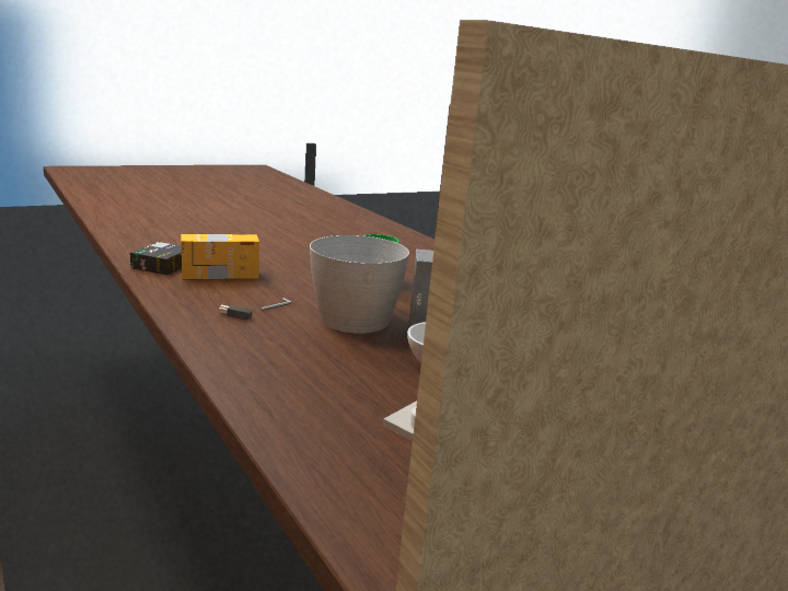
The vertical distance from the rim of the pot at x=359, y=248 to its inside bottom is 4.3 inches.
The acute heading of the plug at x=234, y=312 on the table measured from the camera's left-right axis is 18°.
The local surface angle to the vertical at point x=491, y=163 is 0°.
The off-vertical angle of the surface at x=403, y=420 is 89°.
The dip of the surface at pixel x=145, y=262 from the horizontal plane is 89°.
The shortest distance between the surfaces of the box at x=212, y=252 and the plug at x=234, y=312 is 6.0 inches.
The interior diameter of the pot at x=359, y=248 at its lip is 5.7 inches.
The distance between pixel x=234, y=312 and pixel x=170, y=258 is 9.2 inches.
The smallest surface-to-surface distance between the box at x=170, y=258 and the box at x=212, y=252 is 0.4 inches.
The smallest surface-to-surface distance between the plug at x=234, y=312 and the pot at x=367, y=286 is 3.8 inches.
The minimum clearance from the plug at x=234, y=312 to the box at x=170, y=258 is 7.7 inches.
